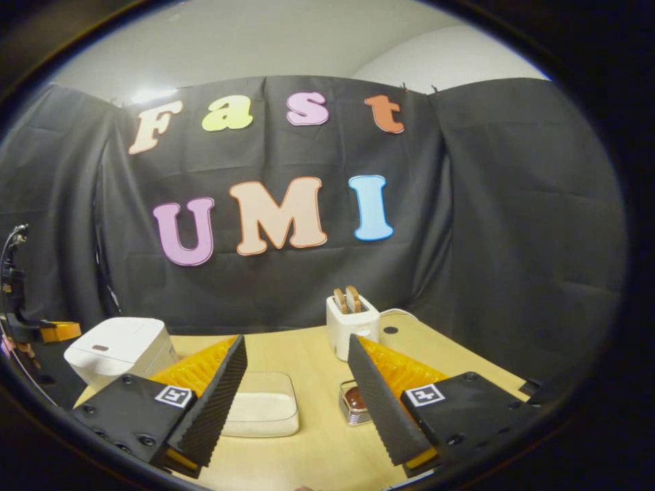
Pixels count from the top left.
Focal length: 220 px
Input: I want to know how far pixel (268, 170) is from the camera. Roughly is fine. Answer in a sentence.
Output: Pixel (268, 170) has a depth from the camera of 32 inches.
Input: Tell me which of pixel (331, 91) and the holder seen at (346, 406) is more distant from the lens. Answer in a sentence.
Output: Between the holder seen at (346, 406) and pixel (331, 91), the one that lies farther from the camera is pixel (331, 91).
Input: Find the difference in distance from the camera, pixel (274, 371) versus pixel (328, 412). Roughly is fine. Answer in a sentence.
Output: From the camera, pixel (274, 371) is more distant than pixel (328, 412) by 6 inches.
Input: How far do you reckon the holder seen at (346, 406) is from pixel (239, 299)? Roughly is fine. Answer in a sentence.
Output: The direct distance between the holder seen at (346, 406) and pixel (239, 299) works out to 26 inches.
